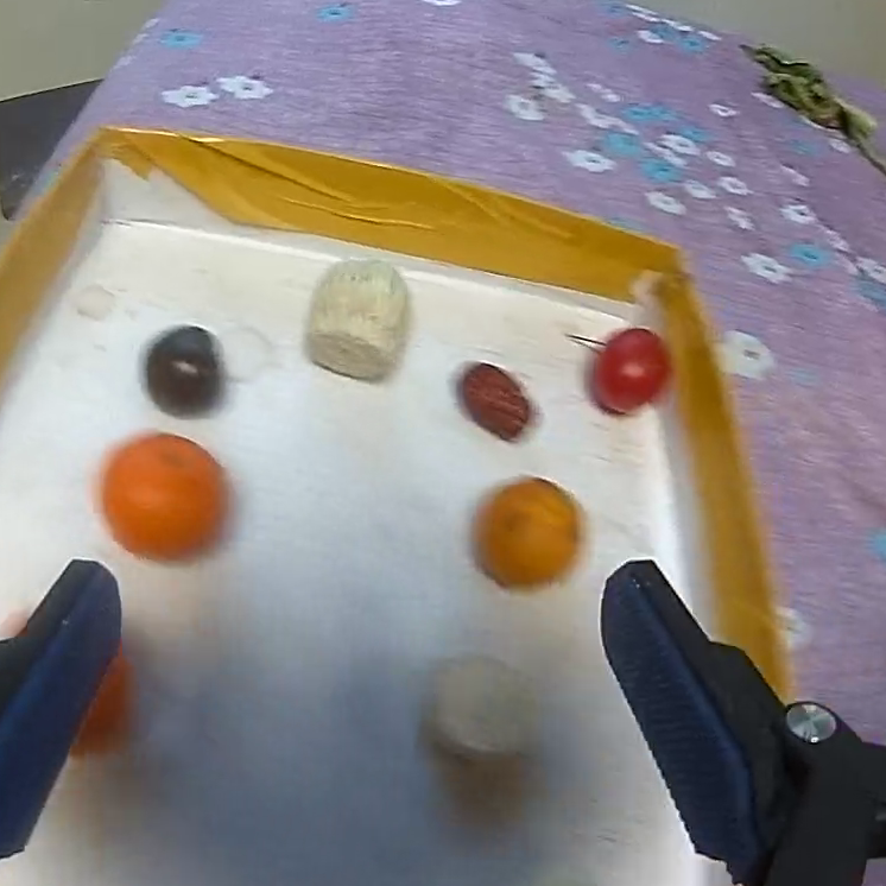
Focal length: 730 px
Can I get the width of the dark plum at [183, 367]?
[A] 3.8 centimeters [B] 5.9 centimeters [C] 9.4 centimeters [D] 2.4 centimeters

D

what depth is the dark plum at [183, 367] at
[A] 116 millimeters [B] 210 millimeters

B

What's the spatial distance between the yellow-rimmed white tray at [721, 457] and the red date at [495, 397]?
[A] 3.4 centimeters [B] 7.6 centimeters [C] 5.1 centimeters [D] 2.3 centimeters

B

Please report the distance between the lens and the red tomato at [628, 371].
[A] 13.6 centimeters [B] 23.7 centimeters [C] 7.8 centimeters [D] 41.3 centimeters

B

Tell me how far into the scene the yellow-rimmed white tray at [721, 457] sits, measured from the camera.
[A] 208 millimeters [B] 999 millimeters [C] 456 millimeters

A

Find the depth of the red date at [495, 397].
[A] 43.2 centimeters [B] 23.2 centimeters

B

